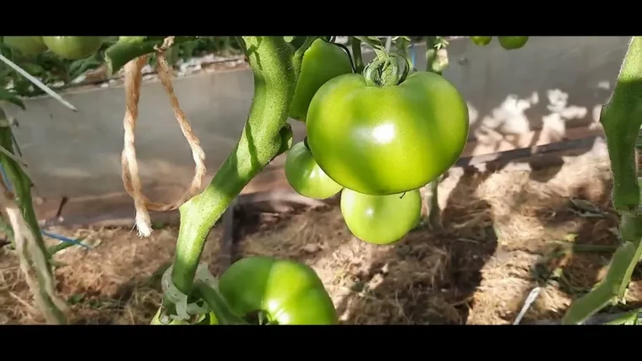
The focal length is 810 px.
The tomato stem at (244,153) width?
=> That'd be about 1.9 cm.
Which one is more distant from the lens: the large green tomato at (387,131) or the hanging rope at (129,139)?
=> Farther: the large green tomato
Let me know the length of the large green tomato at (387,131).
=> It measures roughly 8.8 cm.
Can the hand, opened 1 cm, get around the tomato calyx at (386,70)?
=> No.
